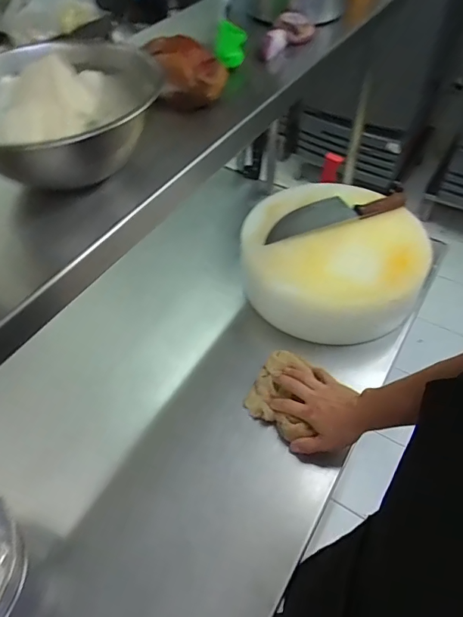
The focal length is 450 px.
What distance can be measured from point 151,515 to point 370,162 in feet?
6.25

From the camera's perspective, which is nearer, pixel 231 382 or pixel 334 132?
pixel 231 382

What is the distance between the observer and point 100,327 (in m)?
0.83

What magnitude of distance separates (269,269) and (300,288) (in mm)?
66

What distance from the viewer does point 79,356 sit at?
0.84 meters

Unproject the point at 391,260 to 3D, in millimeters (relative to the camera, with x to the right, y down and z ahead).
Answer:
(294, -88, 823)

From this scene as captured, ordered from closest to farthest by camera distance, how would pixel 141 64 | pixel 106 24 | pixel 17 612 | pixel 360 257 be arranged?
pixel 141 64, pixel 17 612, pixel 360 257, pixel 106 24

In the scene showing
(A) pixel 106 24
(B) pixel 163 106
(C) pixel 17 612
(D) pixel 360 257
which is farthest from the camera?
(A) pixel 106 24

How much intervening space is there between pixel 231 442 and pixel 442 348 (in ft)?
4.46

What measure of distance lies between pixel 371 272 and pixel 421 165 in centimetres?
205.5

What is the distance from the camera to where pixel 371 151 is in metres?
2.08

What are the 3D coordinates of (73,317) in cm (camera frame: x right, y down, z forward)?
(-28.9, 1.7, 82.0)

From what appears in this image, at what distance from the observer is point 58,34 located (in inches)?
80.73

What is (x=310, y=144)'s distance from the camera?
232.9 centimetres

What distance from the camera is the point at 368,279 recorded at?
805 mm

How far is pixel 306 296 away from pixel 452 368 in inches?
12.27

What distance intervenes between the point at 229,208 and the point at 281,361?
41.6 cm

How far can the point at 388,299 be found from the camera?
2.561 ft

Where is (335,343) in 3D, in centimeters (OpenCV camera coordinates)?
(19.4, 6.6, 83.7)

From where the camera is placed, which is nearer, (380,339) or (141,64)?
(141,64)

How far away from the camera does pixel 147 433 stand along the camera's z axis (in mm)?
753

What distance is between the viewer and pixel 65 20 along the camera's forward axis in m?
1.96

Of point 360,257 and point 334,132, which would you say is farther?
point 334,132
